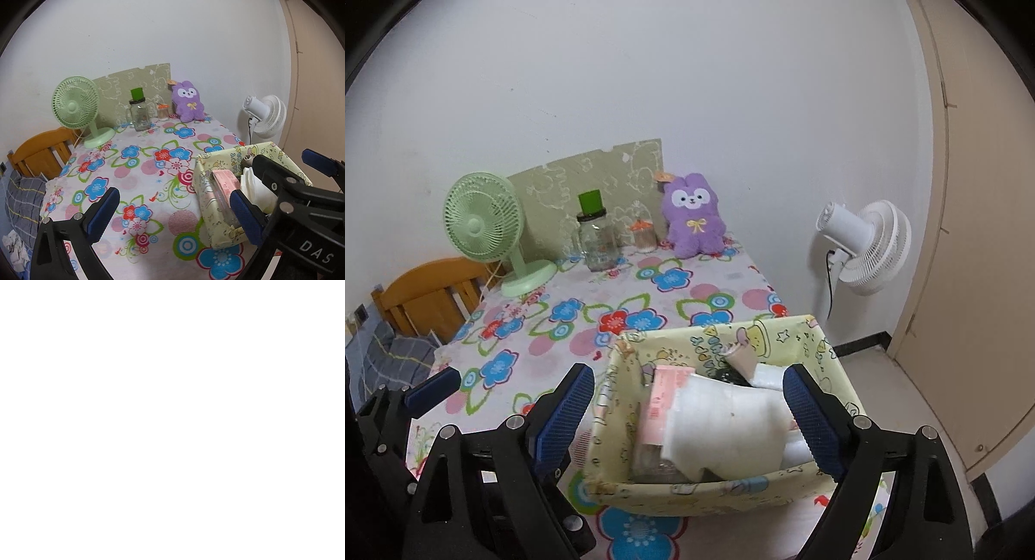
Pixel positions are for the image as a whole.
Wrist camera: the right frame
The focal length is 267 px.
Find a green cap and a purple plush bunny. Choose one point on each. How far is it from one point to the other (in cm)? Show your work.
Green cap: at (590, 202), depth ≈ 53.7 cm
Purple plush bunny: at (692, 215), depth ≈ 59.2 cm
Offset across the image ≈ 22.8 cm
Depth offset = 59.2 - 53.7 = 5.5 cm
Straight-line distance = √(offset across the image² + depth offset²) = √(22.8² + 5.5²) = 23.5 cm
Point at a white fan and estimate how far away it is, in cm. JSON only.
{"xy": [863, 247], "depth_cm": 60.3}
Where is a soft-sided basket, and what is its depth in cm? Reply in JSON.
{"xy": [712, 495], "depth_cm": 12.1}
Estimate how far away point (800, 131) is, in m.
0.607
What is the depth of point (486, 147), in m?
0.505
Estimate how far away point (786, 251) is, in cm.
80.8
